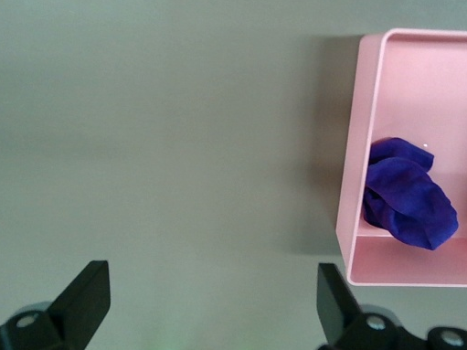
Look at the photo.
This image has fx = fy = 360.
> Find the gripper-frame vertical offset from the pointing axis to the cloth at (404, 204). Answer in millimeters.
Shift 60 mm down.
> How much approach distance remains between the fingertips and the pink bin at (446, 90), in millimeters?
About 320 mm along the axis.
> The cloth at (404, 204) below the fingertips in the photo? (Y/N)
N.
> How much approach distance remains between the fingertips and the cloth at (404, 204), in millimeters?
About 306 mm along the axis.
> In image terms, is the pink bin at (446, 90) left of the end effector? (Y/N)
N
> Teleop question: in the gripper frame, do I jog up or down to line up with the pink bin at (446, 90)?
Move the gripper up.
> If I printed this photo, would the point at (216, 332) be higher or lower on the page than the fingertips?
In the photo, the point at (216, 332) appears lower than the fingertips.
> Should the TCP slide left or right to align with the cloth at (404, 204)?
I'd say right.
